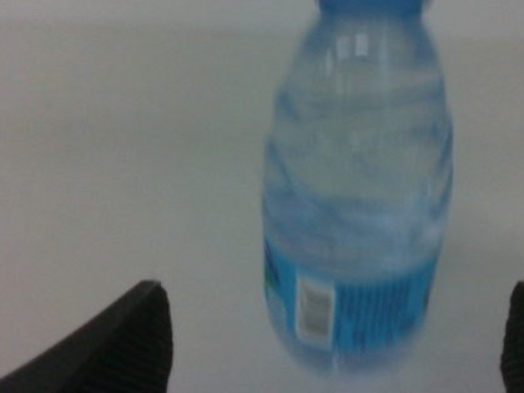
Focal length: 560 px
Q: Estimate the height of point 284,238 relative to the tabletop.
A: 7.0 cm.
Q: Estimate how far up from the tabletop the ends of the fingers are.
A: 10.0 cm.
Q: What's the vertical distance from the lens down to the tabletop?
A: 19.3 cm.
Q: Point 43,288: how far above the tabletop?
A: 0.0 cm.
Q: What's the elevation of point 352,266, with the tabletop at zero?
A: 6.4 cm.
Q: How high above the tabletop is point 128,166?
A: 0.0 cm.
